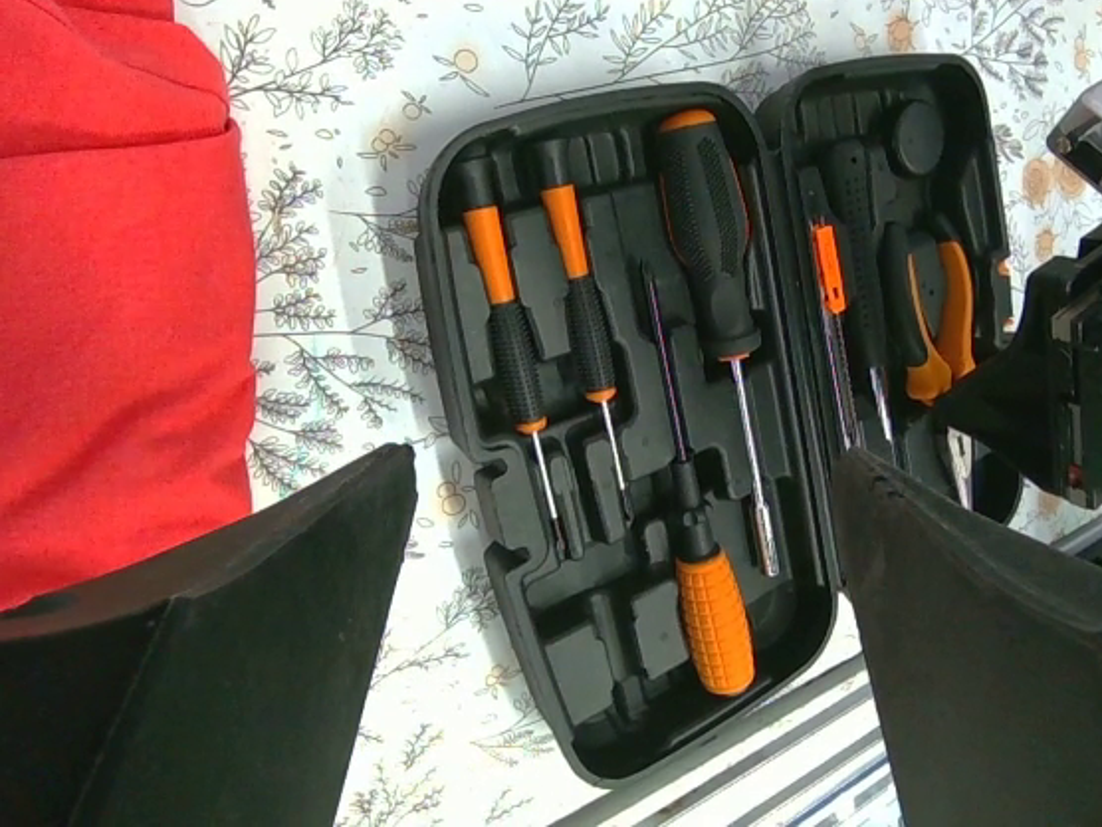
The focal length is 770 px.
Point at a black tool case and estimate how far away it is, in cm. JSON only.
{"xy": [591, 619], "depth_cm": 29.1}
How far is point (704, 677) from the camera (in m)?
0.320
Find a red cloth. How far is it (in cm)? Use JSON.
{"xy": [125, 227], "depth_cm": 19.3}
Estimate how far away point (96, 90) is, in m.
0.183
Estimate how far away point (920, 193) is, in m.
0.383
